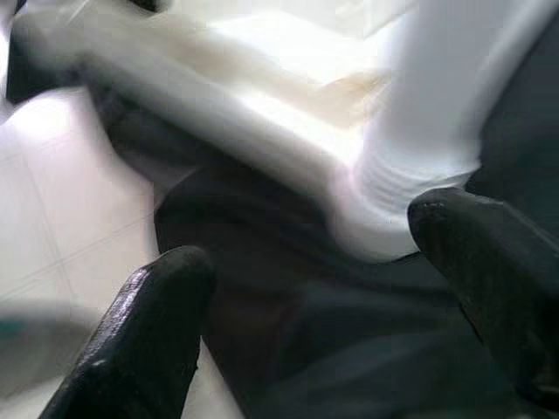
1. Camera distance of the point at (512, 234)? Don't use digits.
Seventy-one millimetres
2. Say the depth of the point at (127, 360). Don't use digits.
Sixty-one millimetres
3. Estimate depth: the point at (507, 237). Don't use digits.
Seventy-one millimetres
